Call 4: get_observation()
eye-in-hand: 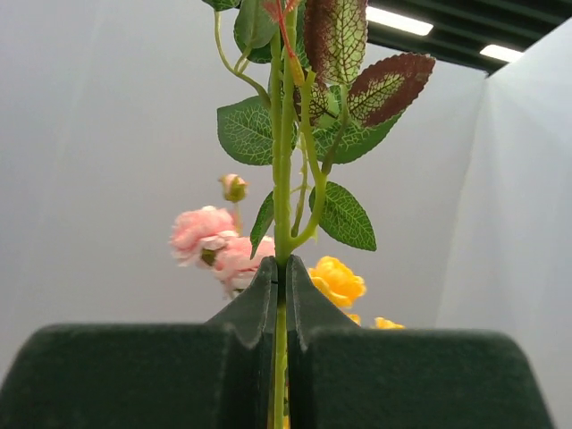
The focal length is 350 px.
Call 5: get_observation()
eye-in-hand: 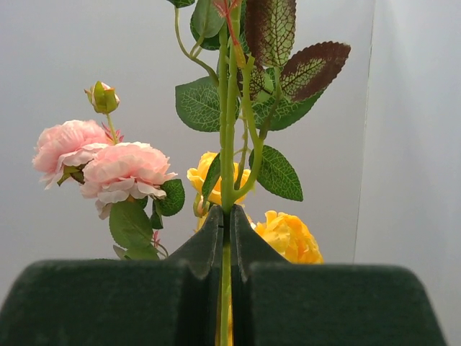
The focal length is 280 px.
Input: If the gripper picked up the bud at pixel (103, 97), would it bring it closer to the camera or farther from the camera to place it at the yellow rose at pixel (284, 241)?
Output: closer
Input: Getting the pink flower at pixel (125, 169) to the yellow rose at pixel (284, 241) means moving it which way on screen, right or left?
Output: right
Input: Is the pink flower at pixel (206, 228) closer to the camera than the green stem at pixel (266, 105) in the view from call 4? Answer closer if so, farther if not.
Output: farther
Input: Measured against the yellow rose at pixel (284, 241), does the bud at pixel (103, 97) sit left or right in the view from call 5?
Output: left
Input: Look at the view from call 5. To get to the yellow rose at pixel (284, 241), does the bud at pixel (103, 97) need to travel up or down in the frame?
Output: down
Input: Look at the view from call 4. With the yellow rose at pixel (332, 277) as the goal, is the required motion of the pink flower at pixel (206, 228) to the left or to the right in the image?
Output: right
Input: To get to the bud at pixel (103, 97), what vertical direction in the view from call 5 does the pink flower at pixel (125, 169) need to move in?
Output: up
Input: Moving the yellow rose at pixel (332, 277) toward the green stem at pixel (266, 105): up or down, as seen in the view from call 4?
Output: up
